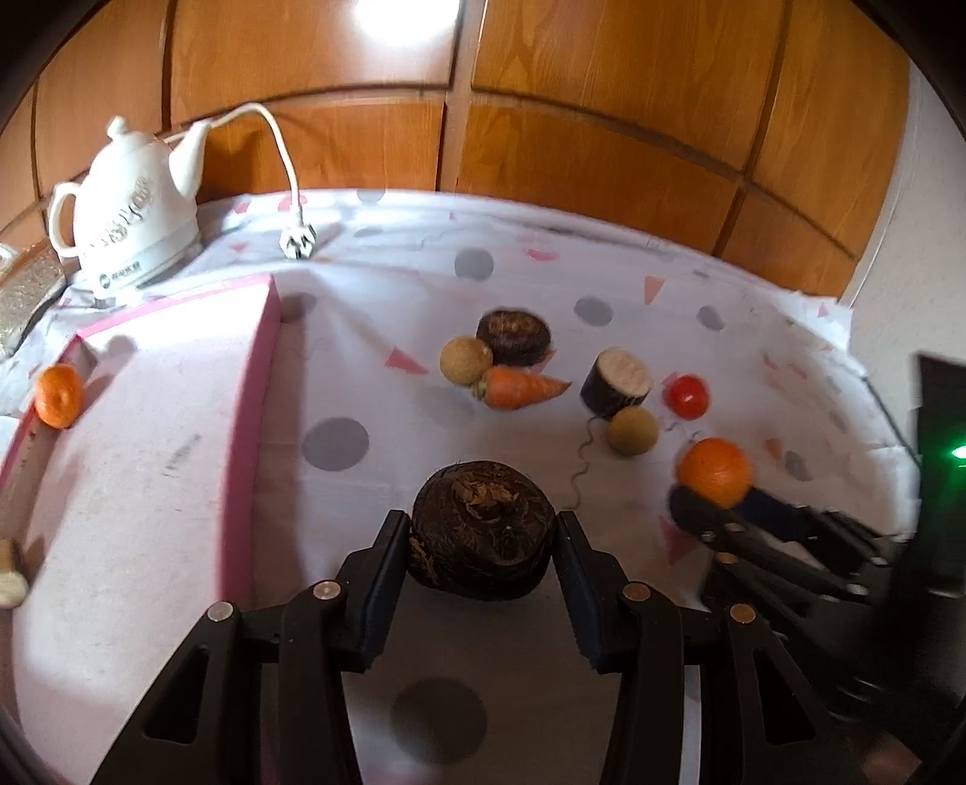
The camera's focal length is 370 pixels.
Prompt: I'm curious how wide the cut dark cylinder near (481, 538) is. Report lengths in centimetres. Tell me briefly.
Response: Around 4.1 cm, I'd say.

Prompt: From where this photo was taken, how far away is the carrot in centimetres? Tell me briefly.
Response: It's roughly 17.8 cm from the lens.

Prompt: What's the z-distance of the small orange near (716, 470) from the camera in centimetres? Tell me briefly.
Response: It's roughly 15.3 cm from the lens.

Prompt: How far off is the tomato near (686, 396) from the carrot near (505, 388) in centimetres? Tell me briefly.
Response: I'd say 11.7 cm.

Prompt: camera to the tomato near (686, 396) distance pls
Report lengths in centimetres. Tell me briefly.
Response: 20.3 cm, roughly.

